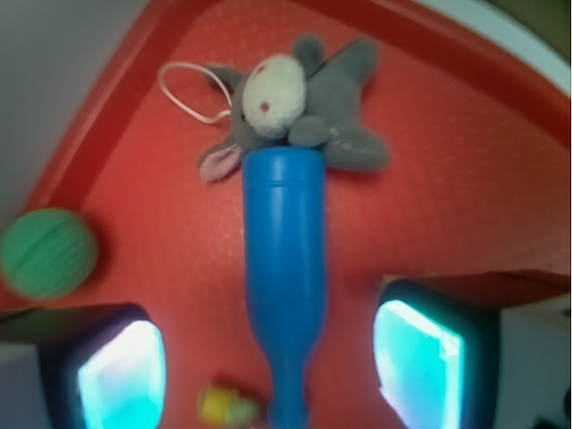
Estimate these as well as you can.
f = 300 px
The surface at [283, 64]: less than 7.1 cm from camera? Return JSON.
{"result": false}
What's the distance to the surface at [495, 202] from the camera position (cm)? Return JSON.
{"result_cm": 13.1}
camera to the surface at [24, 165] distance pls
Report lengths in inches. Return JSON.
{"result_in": 6.1}
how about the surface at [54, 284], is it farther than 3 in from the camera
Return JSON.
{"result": true}
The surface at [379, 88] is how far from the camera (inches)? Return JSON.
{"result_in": 5.5}
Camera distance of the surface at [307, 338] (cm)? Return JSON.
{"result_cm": 11.0}
